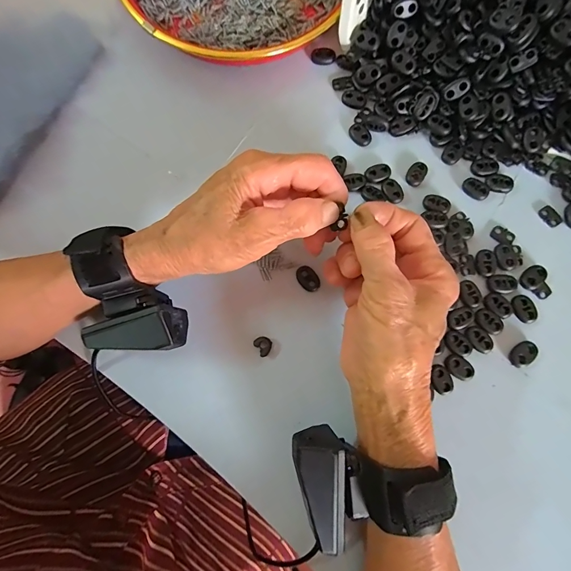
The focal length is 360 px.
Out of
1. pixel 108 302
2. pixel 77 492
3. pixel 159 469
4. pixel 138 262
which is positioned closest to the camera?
pixel 138 262

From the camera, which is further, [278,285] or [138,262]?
[278,285]

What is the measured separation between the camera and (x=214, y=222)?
0.666ft

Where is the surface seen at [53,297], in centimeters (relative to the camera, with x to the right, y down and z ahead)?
(-15.3, 0.8, 23.7)

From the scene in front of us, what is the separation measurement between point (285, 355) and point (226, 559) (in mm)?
241

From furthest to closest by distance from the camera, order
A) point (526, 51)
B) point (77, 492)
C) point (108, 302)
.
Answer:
point (77, 492) → point (526, 51) → point (108, 302)

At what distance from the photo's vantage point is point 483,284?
279mm

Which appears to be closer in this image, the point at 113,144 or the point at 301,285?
the point at 301,285

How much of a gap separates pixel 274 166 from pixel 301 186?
0.022m

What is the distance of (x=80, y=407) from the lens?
1.290ft

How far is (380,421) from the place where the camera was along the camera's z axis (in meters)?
0.211

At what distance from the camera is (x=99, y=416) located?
0.393 meters

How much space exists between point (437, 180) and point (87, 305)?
0.291 meters

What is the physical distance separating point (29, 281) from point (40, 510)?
0.182 m

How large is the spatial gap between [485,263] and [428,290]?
103mm

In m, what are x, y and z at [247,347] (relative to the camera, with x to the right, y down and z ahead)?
(-0.030, 0.049, 0.280)

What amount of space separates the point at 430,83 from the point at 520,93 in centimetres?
6.9

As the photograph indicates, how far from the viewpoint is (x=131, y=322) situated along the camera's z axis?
24.0cm

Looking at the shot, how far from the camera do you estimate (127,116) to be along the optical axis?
33.7cm

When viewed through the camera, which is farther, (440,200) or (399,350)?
(440,200)

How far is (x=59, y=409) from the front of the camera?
0.394 metres

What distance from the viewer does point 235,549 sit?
36.0cm

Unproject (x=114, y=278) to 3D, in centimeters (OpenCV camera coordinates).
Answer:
(-10.8, -0.4, 22.6)
